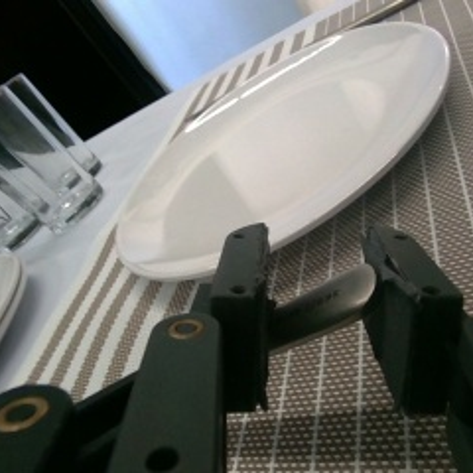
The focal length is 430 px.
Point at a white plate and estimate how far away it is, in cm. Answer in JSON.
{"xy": [304, 135], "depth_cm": 23.8}
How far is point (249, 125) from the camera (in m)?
0.291
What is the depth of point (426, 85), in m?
0.186
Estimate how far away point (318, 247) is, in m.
0.171
